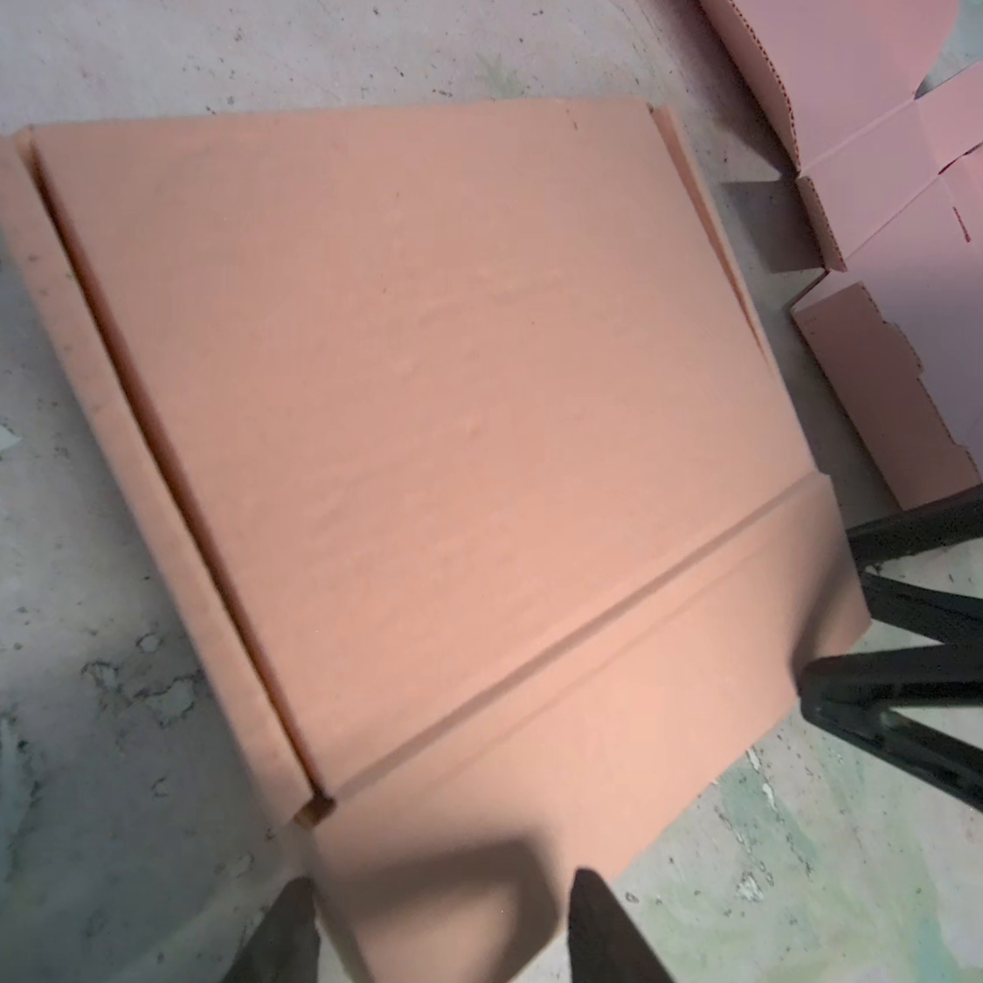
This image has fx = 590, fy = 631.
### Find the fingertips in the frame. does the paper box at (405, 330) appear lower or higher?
higher

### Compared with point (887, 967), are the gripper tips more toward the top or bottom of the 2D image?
top

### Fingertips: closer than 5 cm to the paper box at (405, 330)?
no

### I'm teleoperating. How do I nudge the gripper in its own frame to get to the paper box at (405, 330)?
left by 0.5 cm; up by 7.5 cm; forward by 5.0 cm

